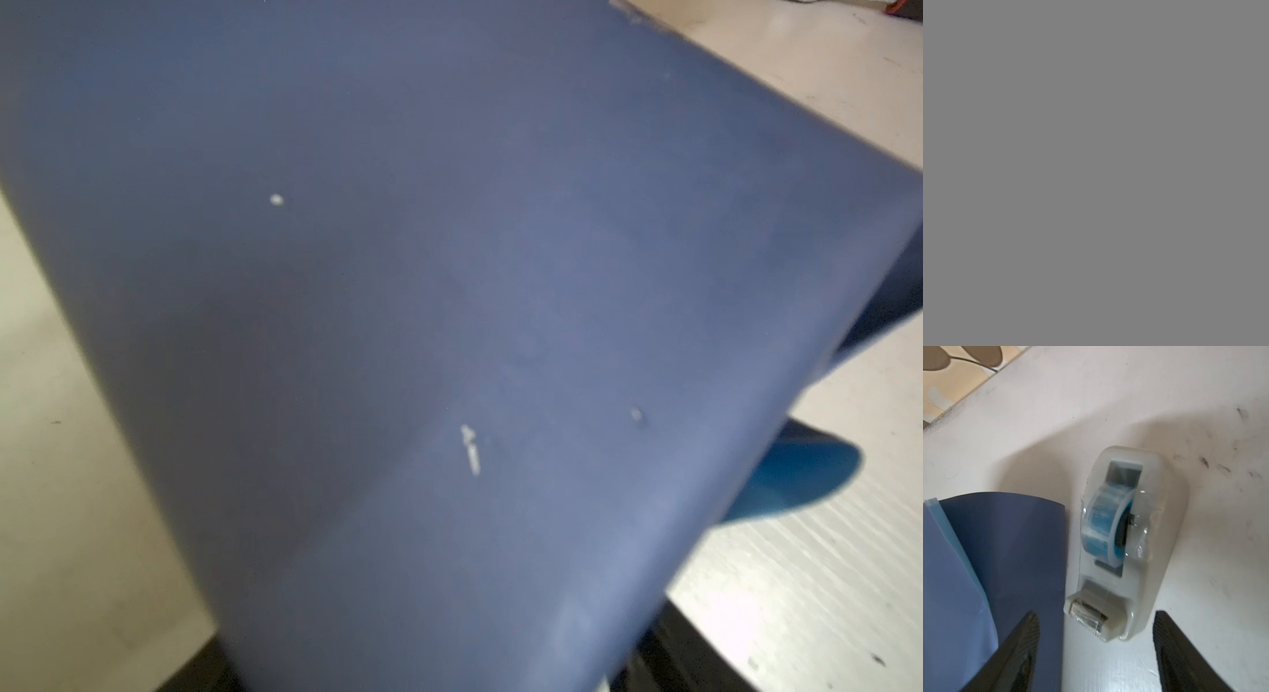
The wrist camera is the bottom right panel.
- With 5 cm more along my pointing direction, would I still be short of the tape dispenser @ column 1125, row 547?
a: No
b: Yes
- a: No
- can u tell if the tape dispenser @ column 1125, row 547 is left or right of gripper
a: left
b: right
- b: right
- In the wrist camera's image, what's the vertical gap between the tape dispenser @ column 1125, row 547 and the gripper's pointing direction, in cm?
- Up by 1.4 cm.
